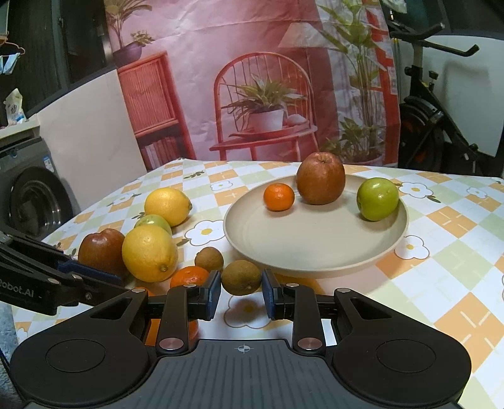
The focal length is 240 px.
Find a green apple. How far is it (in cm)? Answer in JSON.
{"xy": [377, 195], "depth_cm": 20.8}
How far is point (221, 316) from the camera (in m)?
0.175
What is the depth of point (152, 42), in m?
0.650
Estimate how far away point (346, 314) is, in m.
0.071
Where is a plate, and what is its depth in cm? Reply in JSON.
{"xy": [305, 240], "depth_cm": 22.9}
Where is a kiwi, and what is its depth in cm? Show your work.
Position in the image: (240, 278)
Opposite edges: (241, 260), (241, 295)
Apparent span = 295 - 260 = 35 px
Physical span ≈ 2.3 cm
Depth = focal length · physical span / apparent span = 240 · 2.3 / 35 = 15.8 cm
